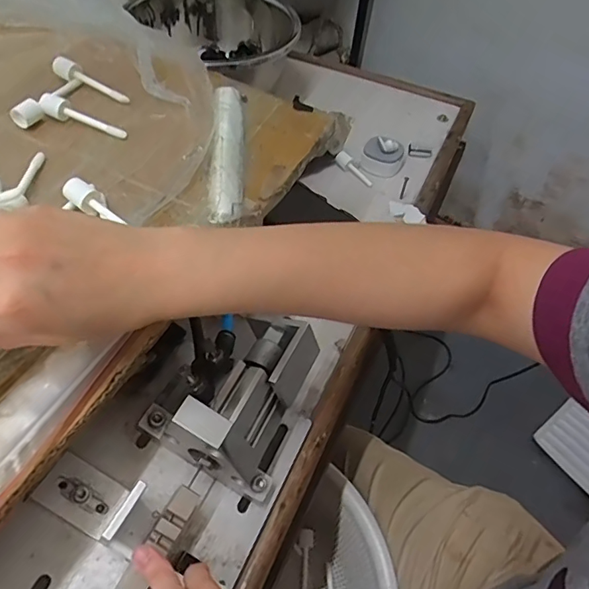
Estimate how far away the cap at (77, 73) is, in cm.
46.6
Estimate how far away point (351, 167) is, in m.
0.67
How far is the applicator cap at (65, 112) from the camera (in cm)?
43.8
